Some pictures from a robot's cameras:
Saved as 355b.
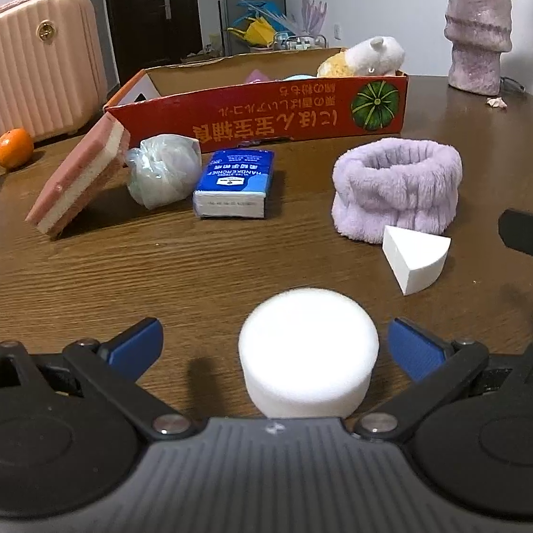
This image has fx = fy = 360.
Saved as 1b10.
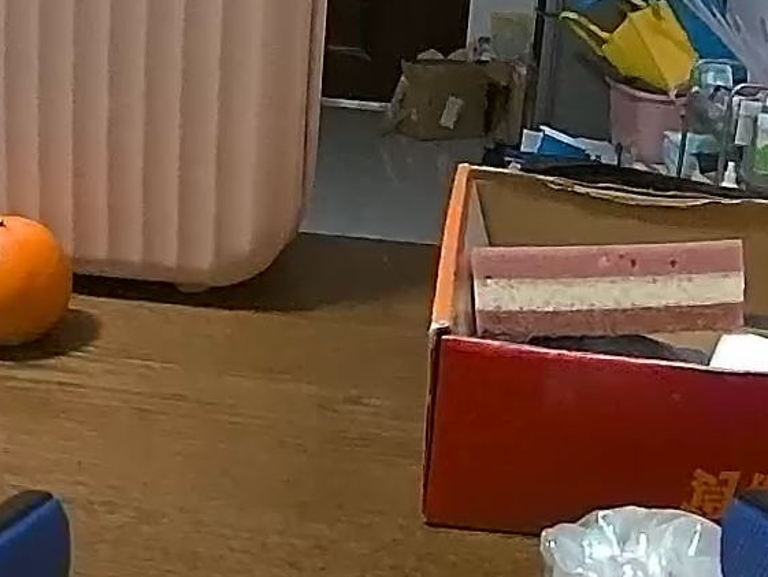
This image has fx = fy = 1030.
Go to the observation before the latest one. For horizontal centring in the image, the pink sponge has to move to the right.
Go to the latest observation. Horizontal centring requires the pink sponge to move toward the left.
